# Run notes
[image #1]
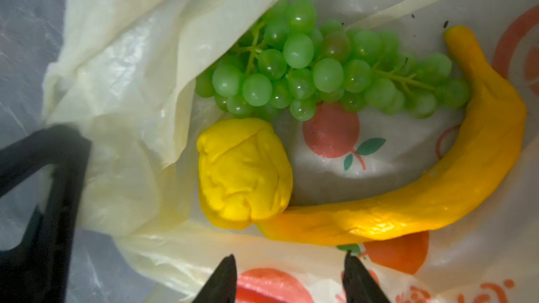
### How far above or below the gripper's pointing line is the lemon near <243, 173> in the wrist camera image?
up by 11 millimeters

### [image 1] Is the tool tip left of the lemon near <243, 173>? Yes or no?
no

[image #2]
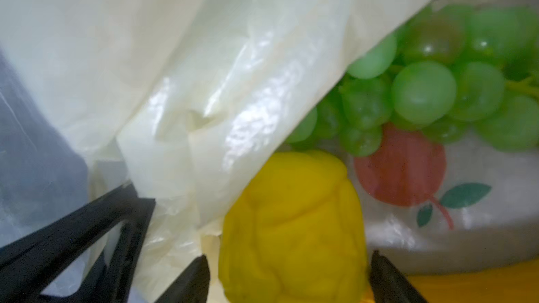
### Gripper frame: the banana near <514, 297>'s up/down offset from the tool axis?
down by 8 millimeters

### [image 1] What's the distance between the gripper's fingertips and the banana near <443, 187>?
roughly 103 millimeters

